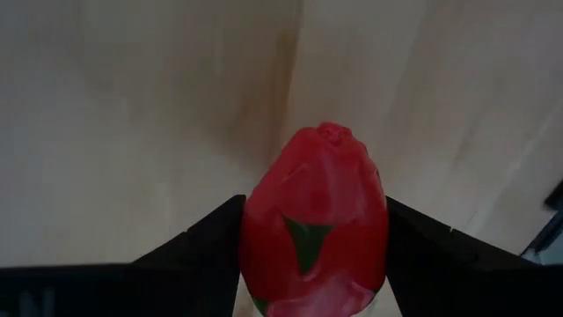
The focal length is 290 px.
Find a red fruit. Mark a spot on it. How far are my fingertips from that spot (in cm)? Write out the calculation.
Where the fingertips would meet: pixel (310, 210), depth ≈ 11.0 cm
Red fruit: pixel (313, 230), depth ≈ 7.2 cm
Ahead = object depth - fingertip depth = 7.2 - 11.0 = -3.8 cm
Right of the fingertips ≈ -0.3 cm
Down from the fingertips ≈ -0.1 cm
Straight-line distance = √(ahead² + right² + down²) = √((-3.8)² + (-0.3)² + (-0.1)²) = 3.8 cm
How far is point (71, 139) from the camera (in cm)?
9.9
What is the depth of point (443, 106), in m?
0.123
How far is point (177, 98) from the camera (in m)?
0.099
